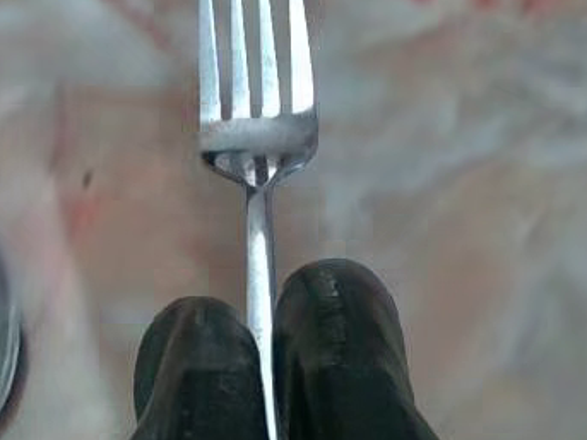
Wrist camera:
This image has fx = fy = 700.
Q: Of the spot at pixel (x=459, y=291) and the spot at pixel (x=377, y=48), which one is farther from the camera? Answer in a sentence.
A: The spot at pixel (x=377, y=48) is the farther one.
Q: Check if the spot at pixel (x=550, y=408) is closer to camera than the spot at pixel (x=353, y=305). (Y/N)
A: N
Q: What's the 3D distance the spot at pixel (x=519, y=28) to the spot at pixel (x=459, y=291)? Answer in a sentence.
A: It comes to 4.6 inches.
